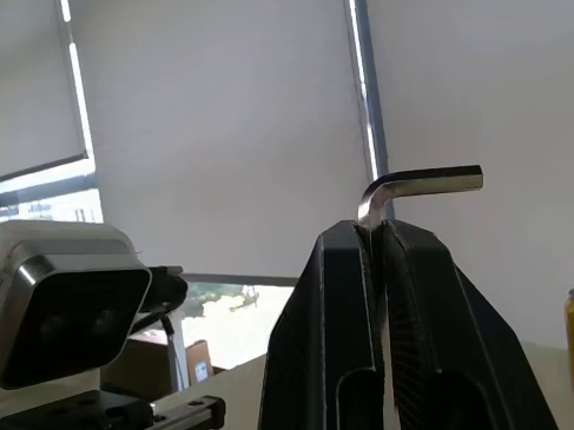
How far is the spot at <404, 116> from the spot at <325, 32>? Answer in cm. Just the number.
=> 23.7
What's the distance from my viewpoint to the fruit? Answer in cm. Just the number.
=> Can't see any fruit.
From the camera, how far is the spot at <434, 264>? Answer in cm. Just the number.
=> 7.3
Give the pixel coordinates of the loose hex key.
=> <377, 194>
